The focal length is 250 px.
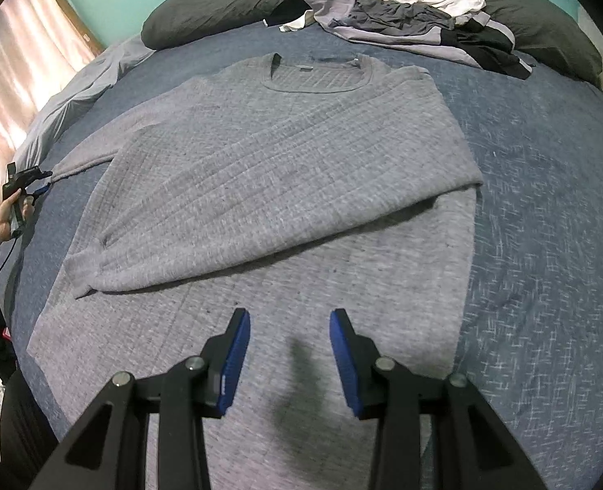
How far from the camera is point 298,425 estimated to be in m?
0.132

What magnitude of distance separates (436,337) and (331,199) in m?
0.128

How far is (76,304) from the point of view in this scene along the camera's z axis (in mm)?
212

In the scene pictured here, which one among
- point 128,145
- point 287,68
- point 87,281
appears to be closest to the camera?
point 87,281

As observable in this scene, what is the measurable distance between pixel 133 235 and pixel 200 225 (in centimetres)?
9.6

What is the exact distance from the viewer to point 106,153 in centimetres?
33.3

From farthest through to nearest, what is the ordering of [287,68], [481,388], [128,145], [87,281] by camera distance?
[287,68] > [128,145] > [87,281] > [481,388]

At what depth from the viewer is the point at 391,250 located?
178 millimetres

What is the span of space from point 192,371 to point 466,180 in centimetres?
21.8

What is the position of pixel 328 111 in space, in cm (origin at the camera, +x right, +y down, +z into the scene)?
(3.2, -14.8, 25.0)

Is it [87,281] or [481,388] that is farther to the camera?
[87,281]

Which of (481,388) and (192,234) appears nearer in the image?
(481,388)

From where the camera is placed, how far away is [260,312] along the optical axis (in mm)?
177

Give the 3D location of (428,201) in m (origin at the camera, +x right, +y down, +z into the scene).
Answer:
(0.103, -0.035, 0.182)

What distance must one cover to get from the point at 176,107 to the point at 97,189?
18.6cm

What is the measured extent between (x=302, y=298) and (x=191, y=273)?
0.096 meters

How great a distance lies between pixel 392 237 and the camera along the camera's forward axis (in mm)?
182

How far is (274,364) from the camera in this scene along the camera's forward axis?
0.157 meters

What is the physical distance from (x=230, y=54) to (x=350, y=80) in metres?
0.370

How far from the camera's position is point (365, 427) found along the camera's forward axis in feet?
0.410

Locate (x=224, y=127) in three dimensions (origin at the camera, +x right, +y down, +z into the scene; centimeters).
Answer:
(-9.4, -14.8, 28.0)

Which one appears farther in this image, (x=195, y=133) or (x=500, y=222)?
(x=195, y=133)

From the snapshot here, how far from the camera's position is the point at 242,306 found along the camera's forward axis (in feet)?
0.599
